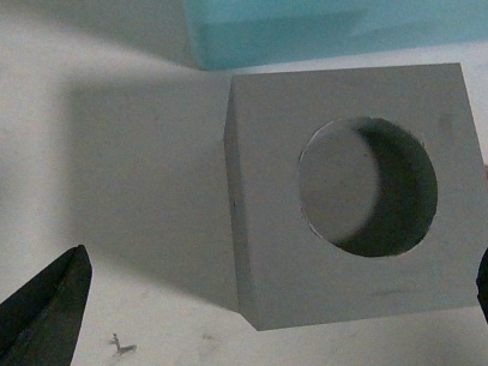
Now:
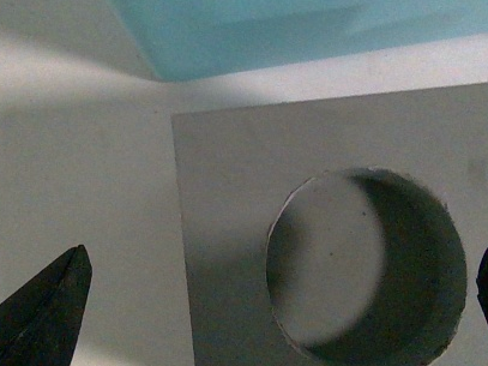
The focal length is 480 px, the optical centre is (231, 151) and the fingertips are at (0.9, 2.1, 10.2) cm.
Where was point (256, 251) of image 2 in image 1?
[291, 170]
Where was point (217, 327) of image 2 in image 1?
[266, 224]
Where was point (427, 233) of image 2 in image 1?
[409, 167]
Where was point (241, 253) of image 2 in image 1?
[281, 171]
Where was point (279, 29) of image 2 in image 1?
[302, 28]
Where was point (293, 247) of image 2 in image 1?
[315, 175]
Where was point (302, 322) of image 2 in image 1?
[322, 226]
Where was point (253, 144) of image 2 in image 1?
[289, 97]
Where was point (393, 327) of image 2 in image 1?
[386, 230]
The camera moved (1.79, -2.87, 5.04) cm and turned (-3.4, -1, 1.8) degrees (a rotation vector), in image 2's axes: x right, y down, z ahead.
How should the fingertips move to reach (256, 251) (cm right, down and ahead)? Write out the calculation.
Match in image 1: (291, 170)
Lens distortion: small
Without the rotation = (291, 170) rotated by (3.4, 1, -1.8) degrees = (300, 139)
Parallax in y = 139 - 251 = -112 px
Pixels from centre = 139 - 151 = -12 px
Depth = (focal length × move down - pixels from centre × move ahead) / parallax = (480 × (-2.87) - (-12) × 5.04) / (-112) = (-1377.6 - (-60.48)) / (-112) = -1317.12 / (-112) = 11.8 cm
Right of the camera = (x - centre x) × depth / focal length = (256 - 231) × 11.8 / 480 = 0.6 cm
Down from the camera = (y - centre y) × depth / focal length = (251 - 151) × 11.8 / 480 = 2.5 cm
Offset = (right, down, depth) - fingertips = (0.6, 2.5, 11.8) - (0.9, 2.1, 10.2) = (-0.3, 0.4, 1.6) cm
Between the fingers? maybe
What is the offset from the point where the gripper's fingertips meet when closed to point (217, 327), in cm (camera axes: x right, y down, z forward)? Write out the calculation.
Match in image 1: (266, 224)
Lens distortion: small
Without the rotation = (266, 224) rotated by (3.4, 1, -1.8) degrees = (276, 194)
Parallax in y = 194 - 327 = -133 px
Pixels from centre = 194 - 151 = 43 px
Depth = (focal length × move down - pixels from centre × move ahead) / parallax = (480 × (-2.87) - 43 × 5.04) / (-133) = (-1377.6 - 216.72) / (-133) = -1594.32 / (-133) = 12.0 cm
Right of the camera = (x - centre x) × depth / focal length = (217 - 231) × 12.0 / 480 = -0.3 cm
Down from the camera = (y - centre y) × depth / focal length = (327 - 151) × 12.0 / 480 = 4.4 cm
Offset = (right, down, depth) - fingertips = (-0.3, 4.4, 12.0) - (0.9, 2.1, 10.2) = (-1.2, 2.3, 1.8) cm
Between the fingers? no
